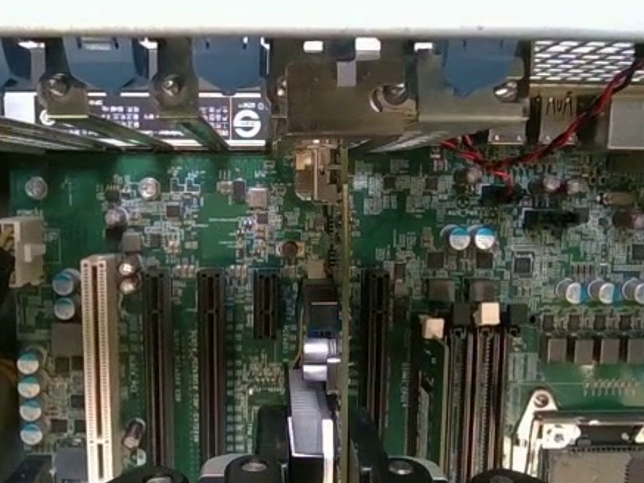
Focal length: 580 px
the motherboard at (492, 203) camera distance: 219 mm
the motherboard at (492, 203)–the spot at (526, 186) distance: 16 mm
the spot at (411, 441) depth: 230 mm
distance from camera to the spot at (621, 208): 230 mm
farther from lens, the spot at (190, 402) or the spot at (277, 454): The spot at (190, 402)
the spot at (295, 72) camera range: 104 mm
the spot at (27, 199) camera distance: 206 mm
the spot at (526, 186) camera depth: 224 mm
